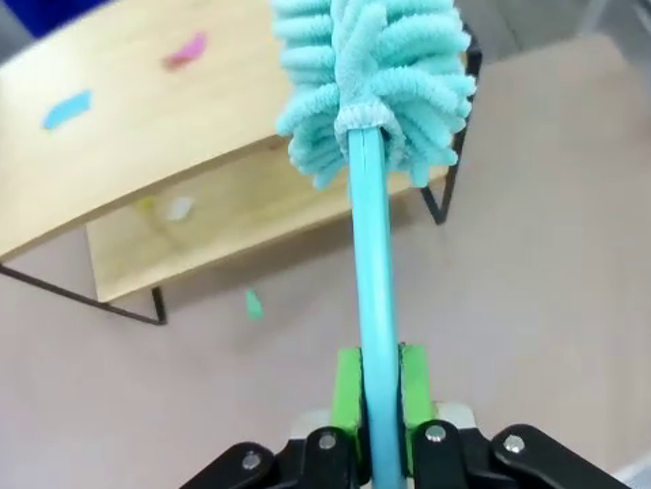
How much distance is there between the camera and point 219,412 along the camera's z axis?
607 millimetres

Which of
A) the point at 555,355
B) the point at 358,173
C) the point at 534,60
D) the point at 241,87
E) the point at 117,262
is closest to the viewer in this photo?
the point at 358,173

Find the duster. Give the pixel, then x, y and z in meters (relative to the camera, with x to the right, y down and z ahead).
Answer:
[370, 34], at (0.011, -0.053, 0.117)

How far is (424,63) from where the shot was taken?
125 millimetres

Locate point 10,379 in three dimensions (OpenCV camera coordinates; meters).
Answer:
(-0.510, 0.219, 0.663)

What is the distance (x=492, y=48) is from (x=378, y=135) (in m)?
1.77

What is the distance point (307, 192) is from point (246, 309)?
21.6 cm

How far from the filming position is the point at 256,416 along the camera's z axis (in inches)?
23.62

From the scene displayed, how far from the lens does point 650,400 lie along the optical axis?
52.8 cm

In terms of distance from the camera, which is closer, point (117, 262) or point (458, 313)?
point (117, 262)

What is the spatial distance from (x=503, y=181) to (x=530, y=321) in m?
0.19

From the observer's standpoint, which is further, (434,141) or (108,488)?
(108,488)

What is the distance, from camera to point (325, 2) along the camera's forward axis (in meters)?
0.13

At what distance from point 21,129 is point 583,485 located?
0.44 meters

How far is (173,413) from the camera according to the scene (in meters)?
0.61

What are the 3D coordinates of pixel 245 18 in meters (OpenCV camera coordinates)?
(-0.062, -0.172, 0.346)

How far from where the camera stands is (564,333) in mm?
571

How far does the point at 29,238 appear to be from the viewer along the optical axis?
1.076ft
